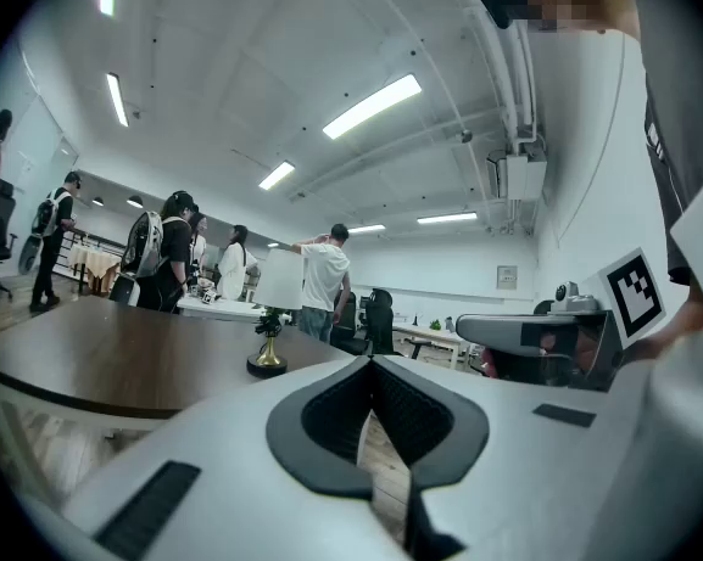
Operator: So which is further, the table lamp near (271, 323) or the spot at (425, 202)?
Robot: Of the table lamp near (271, 323) and the spot at (425, 202), the more distant from the viewpoint is the spot at (425, 202).
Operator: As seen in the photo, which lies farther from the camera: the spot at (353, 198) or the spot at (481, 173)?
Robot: Between the spot at (481, 173) and the spot at (353, 198), the one that lies farther from the camera is the spot at (353, 198).
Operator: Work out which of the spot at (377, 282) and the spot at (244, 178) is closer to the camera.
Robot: Between the spot at (377, 282) and the spot at (244, 178), the one more in the foreground is the spot at (244, 178).
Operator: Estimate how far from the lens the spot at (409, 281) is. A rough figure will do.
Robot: Looking through the camera, the spot at (409, 281) is about 479cm away.
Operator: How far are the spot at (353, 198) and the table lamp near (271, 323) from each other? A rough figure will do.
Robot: A string stretched from the spot at (353, 198) to the table lamp near (271, 323) would measure 437cm.
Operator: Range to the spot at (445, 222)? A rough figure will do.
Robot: The depth of the spot at (445, 222) is 399cm.
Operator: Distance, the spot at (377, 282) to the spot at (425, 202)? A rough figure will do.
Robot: In the real scene, the spot at (377, 282) and the spot at (425, 202) are separated by 266cm, point to point.
